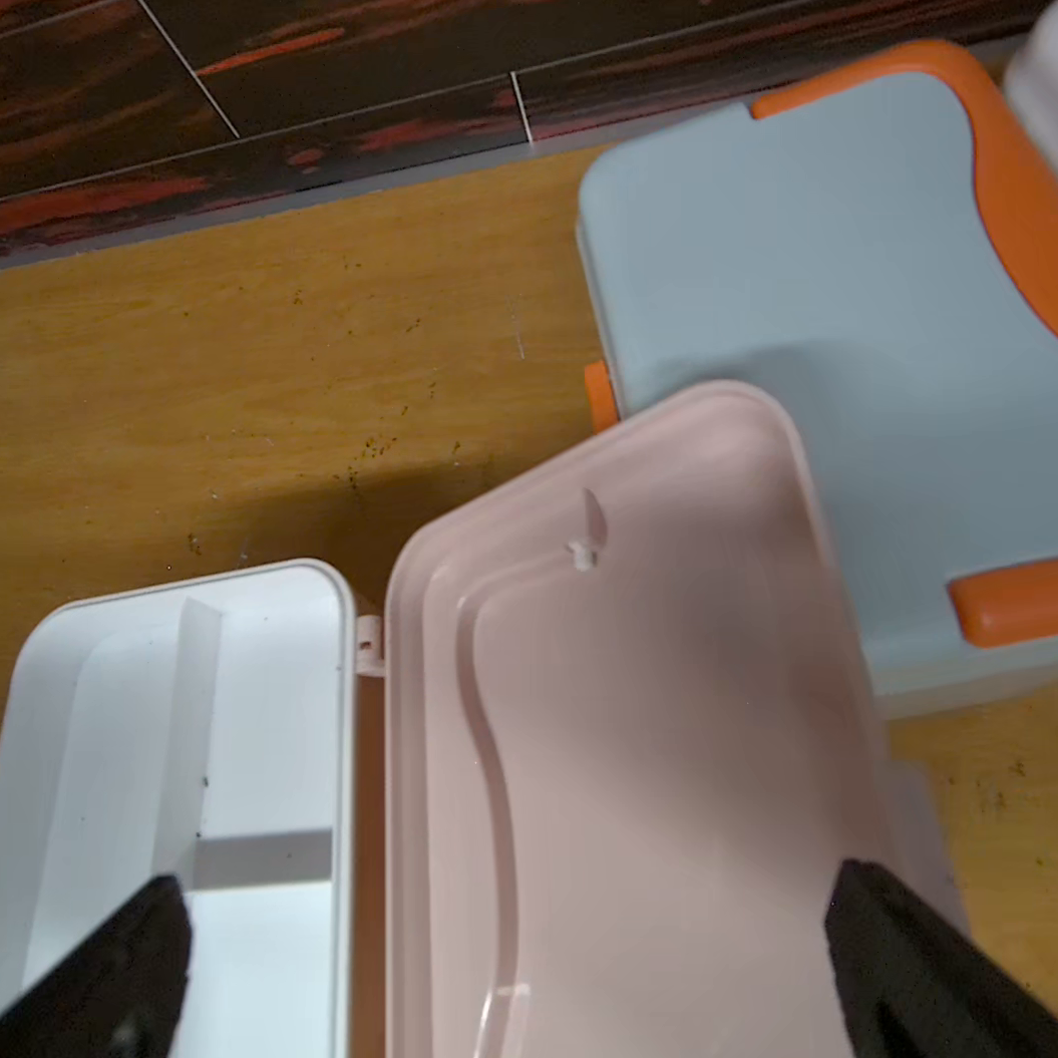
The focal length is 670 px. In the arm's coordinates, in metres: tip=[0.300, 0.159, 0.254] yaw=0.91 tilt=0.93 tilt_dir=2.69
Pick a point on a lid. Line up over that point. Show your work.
Lid: at (621, 759)
Spot straight below the gripper: (605, 886)
Error right in the image ≈ 0.007 m
Error up in the image ≈ 0.032 m
Image right, in the arm's axes = (cos(yaw), sin(yaw)) = (cos(0.91), sin(0.91)) = (0.614, 0.790)
Image up, in the arm's axes = (-sin(yaw), cos(yaw)) = (-0.790, 0.614)
Move = error right × image right + error up × image up = 0.007 × (0.614, 0.790) + 0.032 × (-0.790, 0.614) = (-0.021, 0.025) m
New position = tip + move = (0.300, 0.159) + (-0.021, 0.025) = (0.279, 0.184) m
Distance to move = √((-0.021)² + 0.025²) = 0.033 m
Lined up already (within 0.02 m)? 0.033 ≥ 0.02, so no
